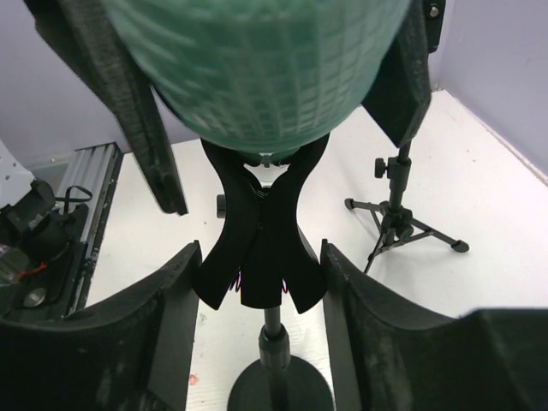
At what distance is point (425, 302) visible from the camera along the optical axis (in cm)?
40.9

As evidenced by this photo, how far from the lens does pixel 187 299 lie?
0.385ft

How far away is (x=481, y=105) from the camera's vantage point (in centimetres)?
64.3

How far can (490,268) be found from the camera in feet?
1.407

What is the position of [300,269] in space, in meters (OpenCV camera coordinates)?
(0.009, 0.022, 0.122)

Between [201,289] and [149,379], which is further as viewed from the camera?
[201,289]

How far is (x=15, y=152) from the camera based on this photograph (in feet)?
2.401

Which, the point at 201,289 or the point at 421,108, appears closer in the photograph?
the point at 421,108

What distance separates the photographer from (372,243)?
479 millimetres

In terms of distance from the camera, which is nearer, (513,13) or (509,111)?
(513,13)

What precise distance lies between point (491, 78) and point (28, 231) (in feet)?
2.619

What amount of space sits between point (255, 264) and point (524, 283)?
0.429m

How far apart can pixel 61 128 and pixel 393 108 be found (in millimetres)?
812

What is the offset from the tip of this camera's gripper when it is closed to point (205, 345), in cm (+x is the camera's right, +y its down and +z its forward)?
(-8.0, 15.0, 26.1)

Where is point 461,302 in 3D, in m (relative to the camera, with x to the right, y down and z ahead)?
(0.224, 0.115, 0.404)

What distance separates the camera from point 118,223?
1.894 feet

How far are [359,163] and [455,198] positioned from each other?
0.166 metres

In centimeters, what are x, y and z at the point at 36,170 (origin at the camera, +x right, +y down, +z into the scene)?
(-52.1, -7.9, 72.1)

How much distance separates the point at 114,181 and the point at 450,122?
0.671 meters

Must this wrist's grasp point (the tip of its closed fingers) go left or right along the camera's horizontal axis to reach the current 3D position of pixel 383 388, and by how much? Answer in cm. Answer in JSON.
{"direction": "right", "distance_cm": 2.7}

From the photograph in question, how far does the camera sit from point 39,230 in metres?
0.493

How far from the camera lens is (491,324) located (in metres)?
0.037

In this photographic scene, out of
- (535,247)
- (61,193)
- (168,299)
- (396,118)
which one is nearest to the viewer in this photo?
(396,118)

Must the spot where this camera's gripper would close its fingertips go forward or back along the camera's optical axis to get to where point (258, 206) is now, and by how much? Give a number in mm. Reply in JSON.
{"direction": "back", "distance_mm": 30}

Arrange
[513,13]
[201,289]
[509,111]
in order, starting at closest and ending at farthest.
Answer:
[201,289] → [513,13] → [509,111]

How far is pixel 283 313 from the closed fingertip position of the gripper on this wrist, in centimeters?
30.1

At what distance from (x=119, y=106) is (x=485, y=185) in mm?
590
